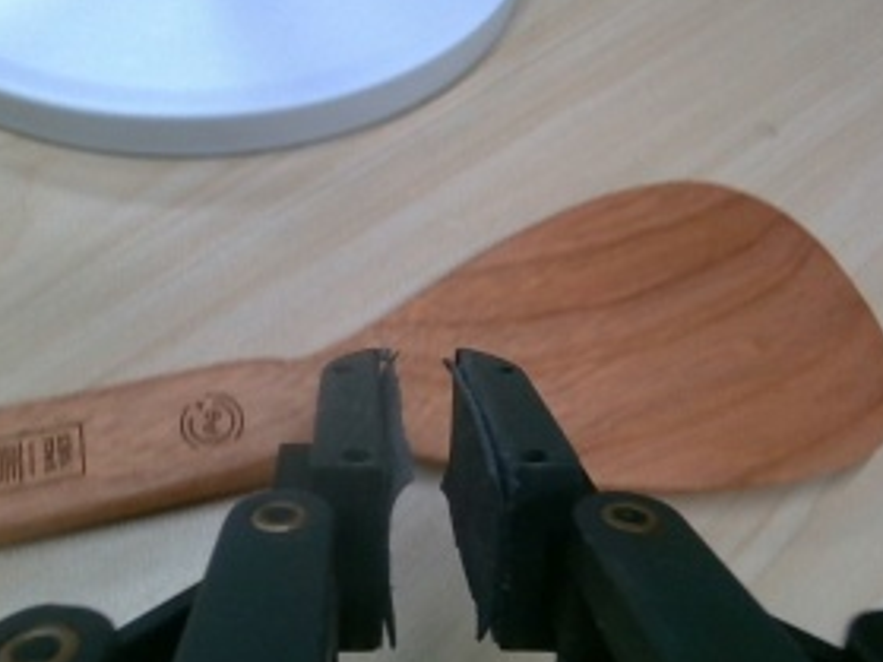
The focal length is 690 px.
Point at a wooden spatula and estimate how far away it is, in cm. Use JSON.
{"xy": [685, 324], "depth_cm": 14.6}
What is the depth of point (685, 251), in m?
0.156
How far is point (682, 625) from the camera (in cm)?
5.5
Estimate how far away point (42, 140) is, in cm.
16.8
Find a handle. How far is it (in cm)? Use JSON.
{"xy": [87, 457], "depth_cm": 12.4}
